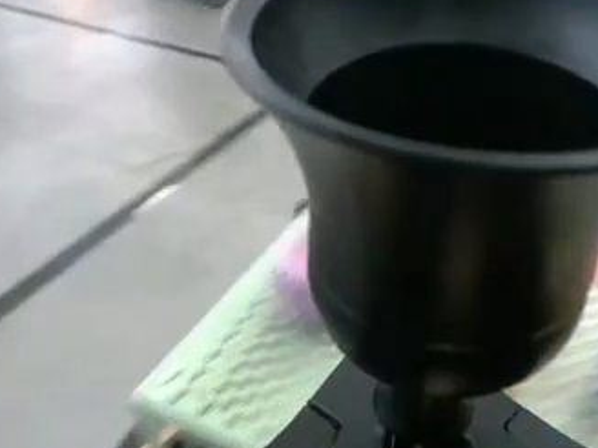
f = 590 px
The surface at x=177, y=270 and the surface at x=303, y=246 differ in depth, and the closer of them is the surface at x=303, y=246.
Of the surface at x=92, y=95 and the surface at x=405, y=330, the lower depth value goes to the surface at x=405, y=330.
Out of the surface at x=37, y=170 and the surface at x=226, y=113, closest to the camera is the surface at x=37, y=170.
The surface at x=177, y=270 lies at a distance from the surface at x=37, y=170 of about 0.85 metres.
The surface at x=103, y=61 sits 3.24 metres from the camera.
The 3D distance between the surface at x=92, y=95 and the surface at x=103, y=61 comes to 0.42 metres.
